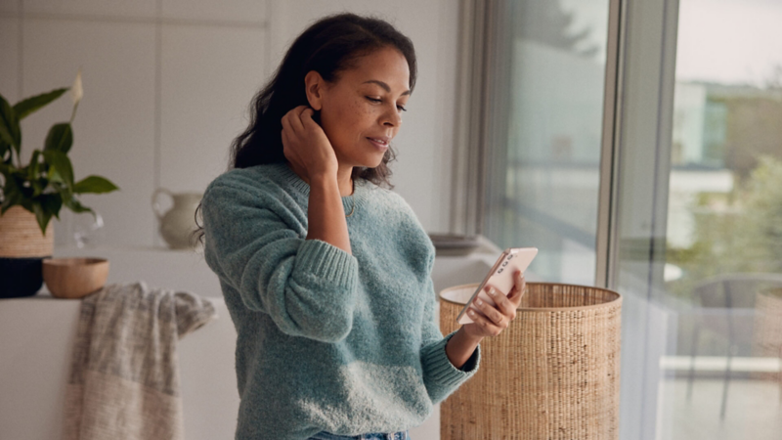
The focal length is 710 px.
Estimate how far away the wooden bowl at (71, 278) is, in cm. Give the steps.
Edges: (42, 275), (108, 275)
Physical size ≈ 18.4 cm
Size in the image = 108 − 42 = 66 px
Distance = focal length × physical size / size in the image = 710 × 18.4 / 66 = 197.9 cm
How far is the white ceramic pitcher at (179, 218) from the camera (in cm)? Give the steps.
Edges: (176, 192), (176, 249)
Physical size ≈ 24.7 cm
Size in the image = 249 − 192 = 57 px
Distance = focal length × physical size / size in the image = 710 × 24.7 / 57 = 307.7 cm
